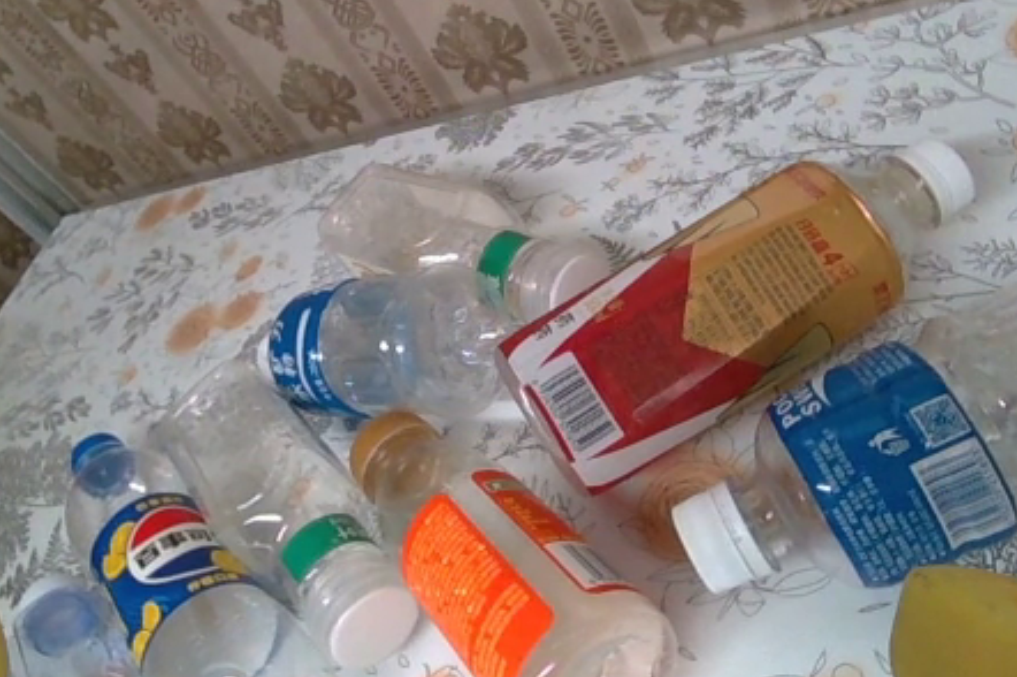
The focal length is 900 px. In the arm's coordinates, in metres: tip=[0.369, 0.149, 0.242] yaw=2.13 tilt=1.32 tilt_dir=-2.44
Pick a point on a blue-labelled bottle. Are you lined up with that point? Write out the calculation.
Blue-labelled bottle: at (863, 470)
Spot straight below the gripper: below the picture
Gap right in the picture ≈ 0.044 m
Gap up in the picture ≈ 0.102 m
Picture right, in the arm's axes = (cos(yaw), sin(yaw)) = (cos(2.13), sin(2.13)) = (-0.531, 0.848)
Picture up, in the arm's axes = (-sin(yaw), cos(yaw)) = (-0.848, -0.531)
Move = gap right · picture right + gap up · picture up = 0.044 · (-0.531, 0.848) + 0.102 · (-0.848, -0.531) = (-0.110, -0.017) m
Goal = tip + move = (0.369, 0.149) + (-0.110, -0.017) = (0.259, 0.132) m
Length of the move = √((-0.110)² + (-0.017)²) = 0.111 m
Lined up (within 0.02 m)? 0.111 ≥ 0.02, so no
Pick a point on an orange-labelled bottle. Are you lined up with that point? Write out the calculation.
Orange-labelled bottle: at (509, 606)
Spot straight below the gripper: below the picture
Gap right in the picture ≈ -0.066 m
Gap up in the picture ≈ 0.092 m
Picture right, in the arm's axes = (cos(yaw), sin(yaw)) = (cos(2.13), sin(2.13)) = (-0.531, 0.848)
Picture up, in the arm's axes = (-sin(yaw), cos(yaw)) = (-0.848, -0.531)
Move = gap right · picture right + gap up · picture up = -0.066 · (-0.531, 0.848) + 0.092 · (-0.848, -0.531) = (-0.043, -0.105) m
Goal = tip + move = (0.369, 0.149) + (-0.043, -0.105) = (0.326, 0.044) m
Length of the move = √((-0.043)² + (-0.105)²) = 0.113 m
Lined up (within 0.02 m)? 0.113 ≥ 0.02, so no
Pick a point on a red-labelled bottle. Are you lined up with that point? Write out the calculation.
Red-labelled bottle: at (716, 309)
Spot straight below the gripper: below the picture
Gap right in the picture ≈ 0.020 m
Gap up in the picture ≈ 0.176 m
Picture right, in the arm's axes = (cos(yaw), sin(yaw)) = (cos(2.13), sin(2.13)) = (-0.531, 0.848)
Picture up, in the arm's axes = (-sin(yaw), cos(yaw)) = (-0.848, -0.531)
Move = gap right · picture right + gap up · picture up = 0.020 · (-0.531, 0.848) + 0.176 · (-0.848, -0.531) = (-0.160, -0.076) m
Goal = tip + move = (0.369, 0.149) + (-0.160, -0.076) = (0.209, 0.073) m
Length of the move = √((-0.160)² + (-0.076)²) = 0.177 m
Lined up (within 0.02 m)? 0.177 ≥ 0.02, so no
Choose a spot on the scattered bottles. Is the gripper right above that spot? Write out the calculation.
Scattered bottles: at (454, 484)
Spot straight below the gripper: below the picture
Gap right in the picture ≈ -0.088 m
Gap up in the picture ≈ 0.148 m
Picture right, in the arm's axes = (cos(yaw), sin(yaw)) = (cos(2.13), sin(2.13)) = (-0.531, 0.848)
Picture up, in the arm's axes = (-sin(yaw), cos(yaw)) = (-0.848, -0.531)
Move = gap right · picture right + gap up · picture up = -0.088 · (-0.531, 0.848) + 0.148 · (-0.848, -0.531) = (-0.079, -0.153) m
Goal = tip + move = (0.369, 0.149) + (-0.079, -0.153) = (0.290, -0.004) m
Length of the move = √((-0.079)² + (-0.153)²) = 0.172 m
Lined up (within 0.02 m)? 0.172 ≥ 0.02, so no
